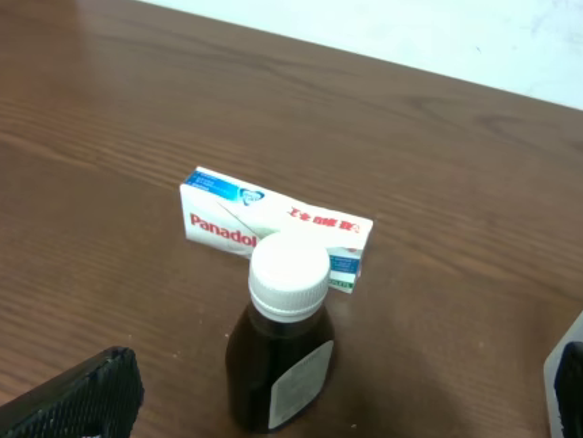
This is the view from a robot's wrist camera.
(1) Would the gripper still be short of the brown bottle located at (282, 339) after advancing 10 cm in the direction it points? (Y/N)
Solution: N
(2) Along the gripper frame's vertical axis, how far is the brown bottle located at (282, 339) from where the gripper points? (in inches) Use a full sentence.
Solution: In the gripper's own frame, the vertical correction needed to align with the brown bottle located at (282, 339) is 1.9 in down.
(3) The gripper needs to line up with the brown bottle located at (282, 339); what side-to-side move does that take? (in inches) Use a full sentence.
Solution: The side-to-side move that centers the gripper on the brown bottle located at (282, 339) is 0.8 in to the left.
